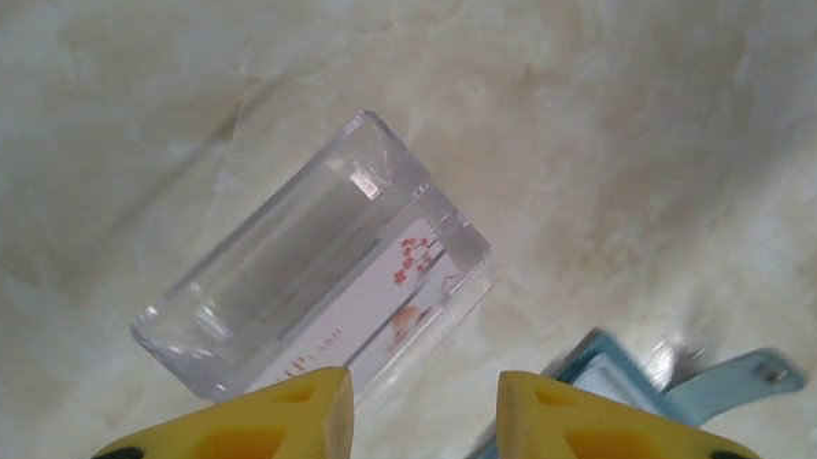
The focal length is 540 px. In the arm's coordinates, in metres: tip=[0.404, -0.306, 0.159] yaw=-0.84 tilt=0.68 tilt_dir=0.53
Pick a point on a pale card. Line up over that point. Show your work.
Pale card: at (369, 306)
Spot straight below the gripper: (376, 349)
Gap right in the picture: about -0.004 m
Gap up in the picture: about 0.015 m
Picture right, in the arm's axes = (cos(yaw), sin(yaw)) = (cos(-0.84), sin(-0.84)) = (0.667, -0.745)
Picture up, in the arm's axes = (-sin(yaw), cos(yaw)) = (0.745, 0.667)
Move = gap right * picture right + gap up * picture up = -0.004 * (0.667, -0.745) + 0.015 * (0.745, 0.667) = (0.009, 0.013) m
New position = tip + move = (0.404, -0.306) + (0.009, 0.013) = (0.413, -0.293) m
Distance to move = sqrt(0.009^2 + 0.013^2) = 0.016 m
Lined up before the move (within 0.02 m)? 0.016 < 0.02, so yes
